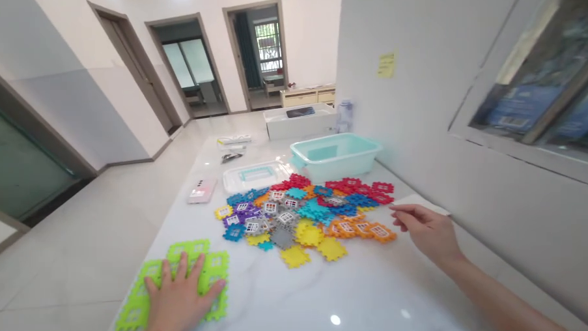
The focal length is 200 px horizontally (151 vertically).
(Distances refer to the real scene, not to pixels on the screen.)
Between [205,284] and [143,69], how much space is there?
152.53 inches

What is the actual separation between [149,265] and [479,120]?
778 mm

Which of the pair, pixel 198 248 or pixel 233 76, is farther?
pixel 233 76

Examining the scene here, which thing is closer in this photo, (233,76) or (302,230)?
(302,230)

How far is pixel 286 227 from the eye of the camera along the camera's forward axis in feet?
1.522

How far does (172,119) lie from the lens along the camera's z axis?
3671 millimetres

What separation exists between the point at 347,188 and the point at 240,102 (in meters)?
3.982

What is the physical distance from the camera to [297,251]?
1.414ft

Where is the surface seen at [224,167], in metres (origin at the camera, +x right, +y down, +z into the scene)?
(-0.282, 0.011, 0.774)

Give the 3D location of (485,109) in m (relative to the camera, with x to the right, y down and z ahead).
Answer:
(0.334, -0.131, 0.427)

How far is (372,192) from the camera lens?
1.981 ft

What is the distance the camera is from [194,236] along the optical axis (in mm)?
483

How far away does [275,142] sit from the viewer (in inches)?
39.49

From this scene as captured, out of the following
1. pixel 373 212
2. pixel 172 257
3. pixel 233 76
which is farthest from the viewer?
pixel 233 76

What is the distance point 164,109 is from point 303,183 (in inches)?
153.93

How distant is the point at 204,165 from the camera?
2.656 feet

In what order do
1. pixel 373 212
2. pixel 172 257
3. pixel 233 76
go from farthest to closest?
pixel 233 76 → pixel 373 212 → pixel 172 257

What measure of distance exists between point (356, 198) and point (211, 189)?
449mm

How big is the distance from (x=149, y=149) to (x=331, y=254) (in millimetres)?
3005

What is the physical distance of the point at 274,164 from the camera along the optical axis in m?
0.771

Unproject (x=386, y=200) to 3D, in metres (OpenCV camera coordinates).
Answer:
(0.233, 0.119, 0.575)

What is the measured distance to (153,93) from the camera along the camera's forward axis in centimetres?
297.0
